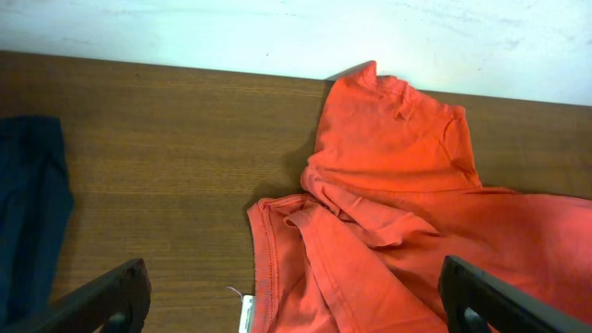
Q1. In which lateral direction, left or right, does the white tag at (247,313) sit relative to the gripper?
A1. Left

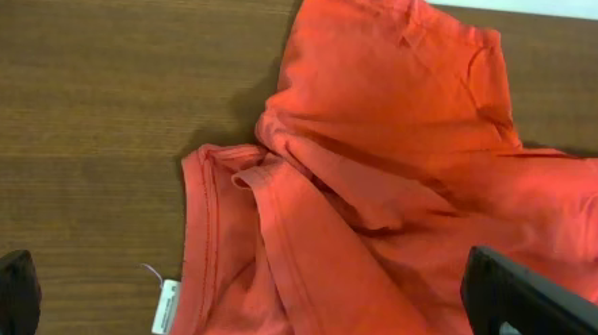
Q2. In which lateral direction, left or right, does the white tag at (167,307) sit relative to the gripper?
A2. Left

